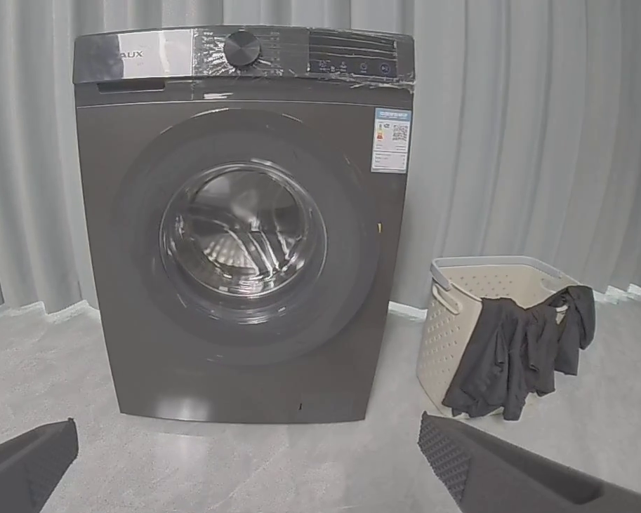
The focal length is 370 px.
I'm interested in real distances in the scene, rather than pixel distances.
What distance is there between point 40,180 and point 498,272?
1465 mm

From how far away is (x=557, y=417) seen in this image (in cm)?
90.9

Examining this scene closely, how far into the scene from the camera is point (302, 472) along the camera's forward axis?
71.6cm

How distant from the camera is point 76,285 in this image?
1159mm

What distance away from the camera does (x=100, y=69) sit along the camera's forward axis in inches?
18.96

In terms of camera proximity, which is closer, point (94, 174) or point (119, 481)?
point (94, 174)

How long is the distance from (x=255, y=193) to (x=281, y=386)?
0.424 meters

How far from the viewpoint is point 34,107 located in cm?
87.8

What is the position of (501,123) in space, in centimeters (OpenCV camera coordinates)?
(65.3, -45.6, 121.4)

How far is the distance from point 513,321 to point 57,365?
1205 millimetres

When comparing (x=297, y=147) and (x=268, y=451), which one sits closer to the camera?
(x=297, y=147)

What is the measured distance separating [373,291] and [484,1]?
111.5cm

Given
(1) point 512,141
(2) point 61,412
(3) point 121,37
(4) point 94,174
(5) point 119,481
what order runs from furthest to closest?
(1) point 512,141, (2) point 61,412, (5) point 119,481, (4) point 94,174, (3) point 121,37

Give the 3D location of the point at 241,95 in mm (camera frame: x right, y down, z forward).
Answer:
(-121, -260, 547)

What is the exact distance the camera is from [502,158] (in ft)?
4.335

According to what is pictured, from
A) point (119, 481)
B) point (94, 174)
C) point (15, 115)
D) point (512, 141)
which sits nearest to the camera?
point (94, 174)

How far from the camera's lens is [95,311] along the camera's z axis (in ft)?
3.834

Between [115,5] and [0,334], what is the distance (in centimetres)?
117.1

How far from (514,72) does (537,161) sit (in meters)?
0.335

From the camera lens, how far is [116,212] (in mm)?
556

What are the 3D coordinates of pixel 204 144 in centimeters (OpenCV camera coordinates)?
(-18.3, -18.3, 55.4)

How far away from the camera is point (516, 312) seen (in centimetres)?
76.6

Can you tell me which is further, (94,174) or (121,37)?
(94,174)
